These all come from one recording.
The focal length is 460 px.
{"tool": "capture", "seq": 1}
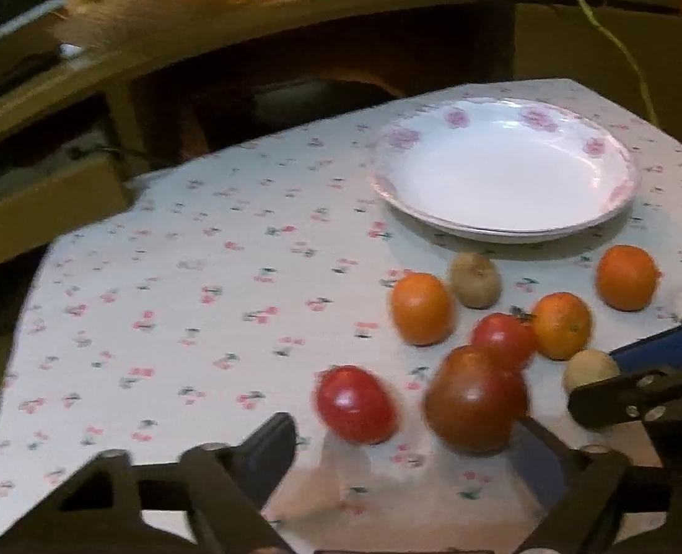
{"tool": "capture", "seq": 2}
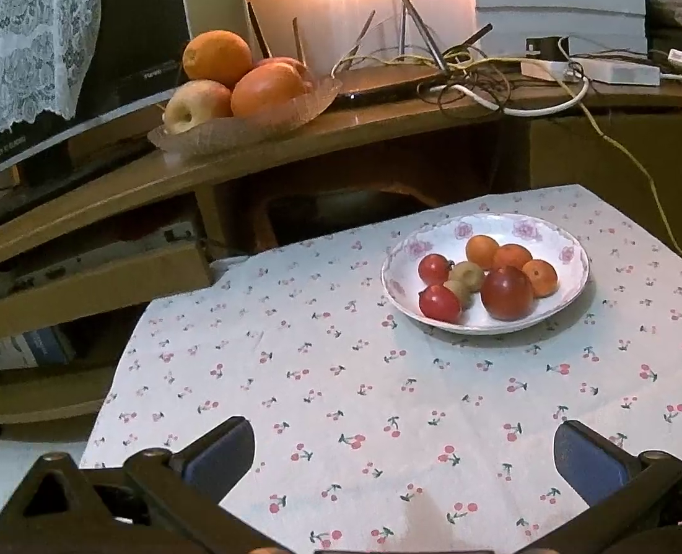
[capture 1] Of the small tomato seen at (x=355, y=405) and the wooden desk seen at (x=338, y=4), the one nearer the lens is the small tomato.
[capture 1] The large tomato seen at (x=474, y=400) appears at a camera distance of 15.7 centimetres.
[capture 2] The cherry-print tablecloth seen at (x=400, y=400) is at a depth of 31.9 centimetres.
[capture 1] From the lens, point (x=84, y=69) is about 31.3 centimetres away.
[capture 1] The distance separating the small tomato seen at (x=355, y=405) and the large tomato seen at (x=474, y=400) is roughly 4.7 centimetres.
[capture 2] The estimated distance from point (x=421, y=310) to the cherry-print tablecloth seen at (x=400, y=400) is 7.7 centimetres.
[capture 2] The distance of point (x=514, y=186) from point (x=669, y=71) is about 42.3 centimetres.
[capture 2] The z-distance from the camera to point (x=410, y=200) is 59.7 centimetres.
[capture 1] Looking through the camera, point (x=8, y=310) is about 53.4 centimetres away.
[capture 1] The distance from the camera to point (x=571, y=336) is 18.6 centimetres.
